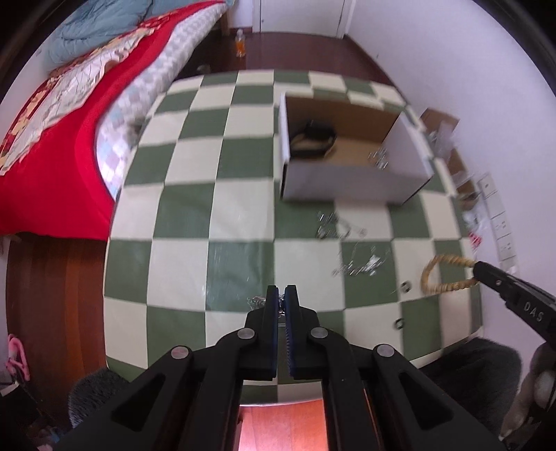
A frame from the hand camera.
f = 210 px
Which is the closer of the two, the open cardboard box near (351, 180) or the checkered table near (208, 166)?
1) the open cardboard box
2) the checkered table
1)
Give me the depth of the spot at (171, 72).
1) 89 cm
2) 131 cm
3) 41 cm
4) 61 cm
3)
What is the distance between the camera and the spot at (262, 202)?
1) 233 cm
2) 112 cm
3) 54 cm
4) 26 cm
4)
Camera-to-spot at (104, 200) range?
1) 12 cm
2) 33 cm
3) 54 cm
4) 20 cm
2)
Of the spot at (439, 109) and the spot at (358, 76), which sits deeper in the scene?
1) the spot at (439, 109)
2) the spot at (358, 76)
2)
Looking at this photo, what's the depth of the spot at (343, 107)?
1) 25 cm
2) 46 cm
1)
Looking at this photo, what's the depth of the spot at (197, 250)?
1) 37 cm
2) 97 cm
3) 60 cm
4) 23 cm
4)
